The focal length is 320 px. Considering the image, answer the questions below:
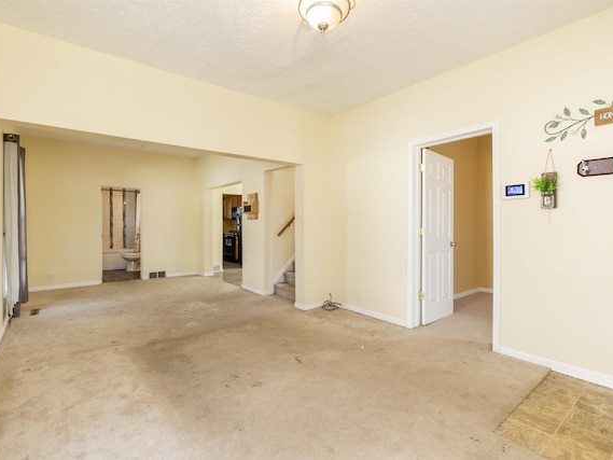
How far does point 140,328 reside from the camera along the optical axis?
12.0 feet

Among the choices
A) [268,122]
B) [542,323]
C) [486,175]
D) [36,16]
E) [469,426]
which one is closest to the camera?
[469,426]

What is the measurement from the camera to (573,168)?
2603 mm

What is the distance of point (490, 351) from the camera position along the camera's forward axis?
3058 millimetres

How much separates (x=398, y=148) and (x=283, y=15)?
2.04m

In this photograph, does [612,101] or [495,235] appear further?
[495,235]

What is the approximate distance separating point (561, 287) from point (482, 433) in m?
1.51

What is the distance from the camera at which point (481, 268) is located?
19.0ft

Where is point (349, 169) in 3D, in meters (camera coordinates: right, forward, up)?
(0.58, 4.43, 0.83)

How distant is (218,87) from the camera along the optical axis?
11.6ft

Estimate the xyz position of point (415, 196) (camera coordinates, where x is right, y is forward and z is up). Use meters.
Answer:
(1.24, 3.73, 0.38)

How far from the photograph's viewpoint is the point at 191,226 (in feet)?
24.6

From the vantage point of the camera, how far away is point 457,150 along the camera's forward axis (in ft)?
17.3

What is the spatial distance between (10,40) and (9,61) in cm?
17

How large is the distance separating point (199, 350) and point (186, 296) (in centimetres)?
238

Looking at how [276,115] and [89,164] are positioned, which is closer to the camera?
[276,115]

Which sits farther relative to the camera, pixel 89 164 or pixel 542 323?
pixel 89 164

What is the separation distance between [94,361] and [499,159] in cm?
405

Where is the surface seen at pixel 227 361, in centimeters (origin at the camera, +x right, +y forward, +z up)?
(-69, 279, -115)

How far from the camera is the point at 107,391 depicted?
7.41ft

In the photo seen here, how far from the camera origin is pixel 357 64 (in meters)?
3.08

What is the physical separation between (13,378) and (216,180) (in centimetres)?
501

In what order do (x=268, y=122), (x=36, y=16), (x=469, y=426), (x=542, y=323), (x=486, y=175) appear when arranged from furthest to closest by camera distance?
1. (x=486, y=175)
2. (x=268, y=122)
3. (x=542, y=323)
4. (x=36, y=16)
5. (x=469, y=426)
